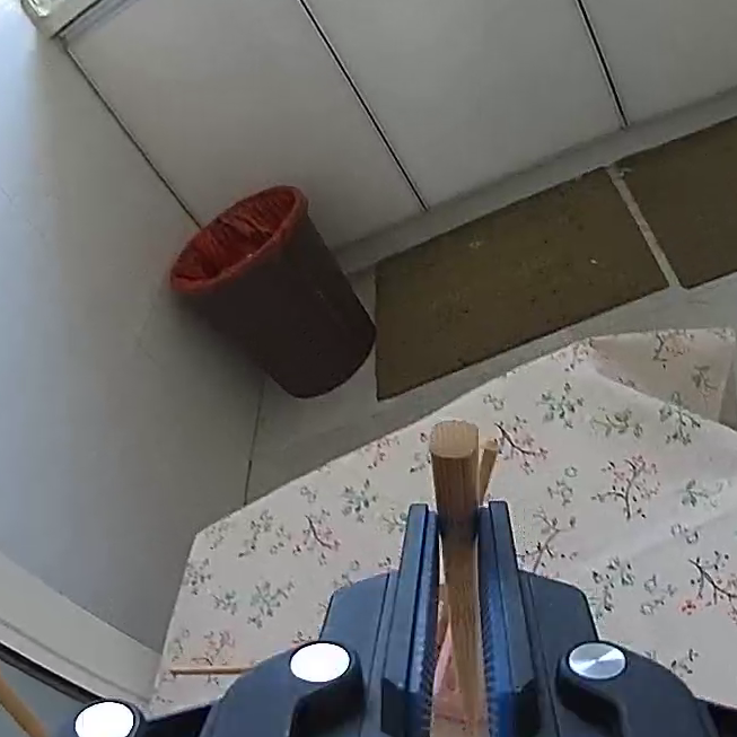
depth from camera for the trash bin

About 1.010 metres

Verify: width of the trash bin > 0.3 metres?

No

Please report the distance between the lens and the cloth at x=718, y=556.

About 0.453 metres

From the trash bin at x=260, y=271, how far is the cloth at x=718, y=556?

About 0.784 metres

